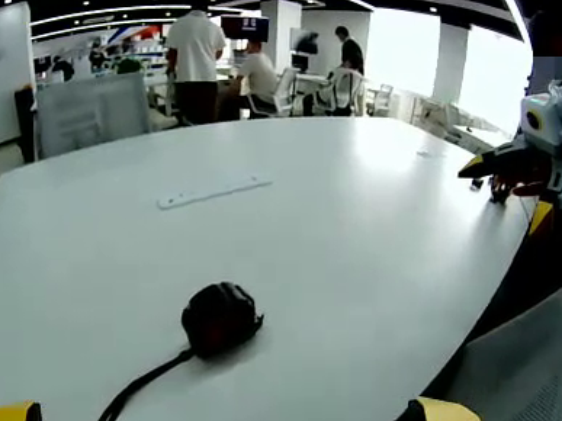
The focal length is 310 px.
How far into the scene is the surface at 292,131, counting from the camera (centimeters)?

125.7 cm

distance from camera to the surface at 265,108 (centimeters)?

362.6 cm

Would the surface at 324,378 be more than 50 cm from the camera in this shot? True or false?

false

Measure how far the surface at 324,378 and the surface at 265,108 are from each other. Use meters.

3.605 m

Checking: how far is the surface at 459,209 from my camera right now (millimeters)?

838 mm

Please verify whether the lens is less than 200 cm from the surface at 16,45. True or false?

false

